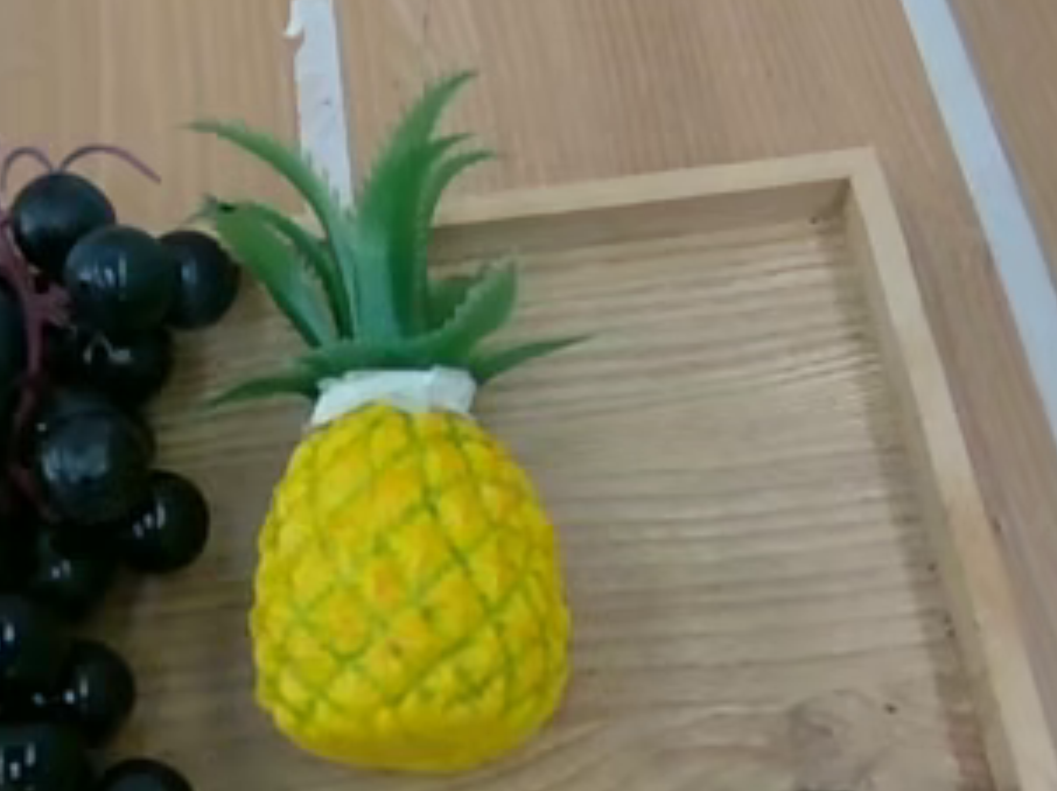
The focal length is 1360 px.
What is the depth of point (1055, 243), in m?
0.33
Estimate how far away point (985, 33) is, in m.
0.36
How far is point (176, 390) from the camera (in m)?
0.31
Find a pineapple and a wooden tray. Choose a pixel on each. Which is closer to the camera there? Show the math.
Pineapple: at (407, 617), depth ≈ 22.5 cm
Wooden tray: at (789, 593), depth ≈ 28.7 cm
Depths: 22.5 < 28.7
Closer: pineapple
